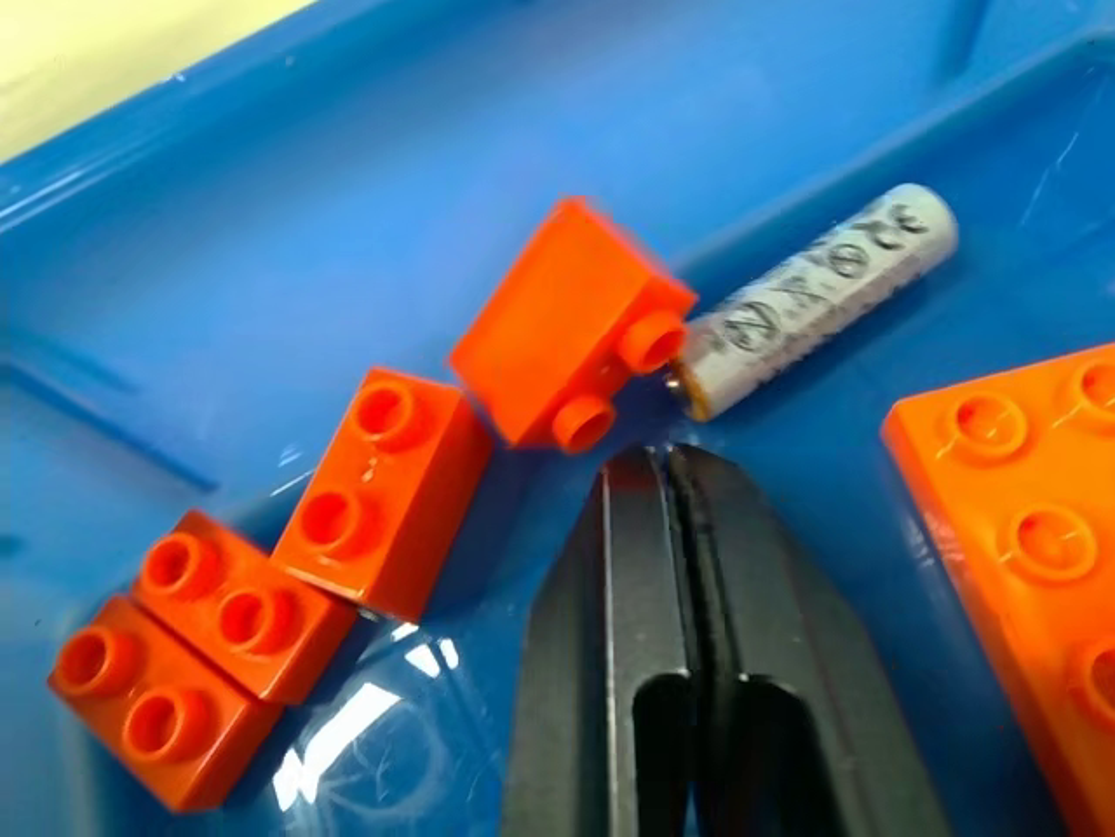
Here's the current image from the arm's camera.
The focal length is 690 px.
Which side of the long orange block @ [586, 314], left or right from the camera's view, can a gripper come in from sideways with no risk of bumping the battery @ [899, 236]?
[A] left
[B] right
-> [A] left
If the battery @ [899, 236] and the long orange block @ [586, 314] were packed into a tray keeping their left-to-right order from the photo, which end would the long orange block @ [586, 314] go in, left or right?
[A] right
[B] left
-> [B] left
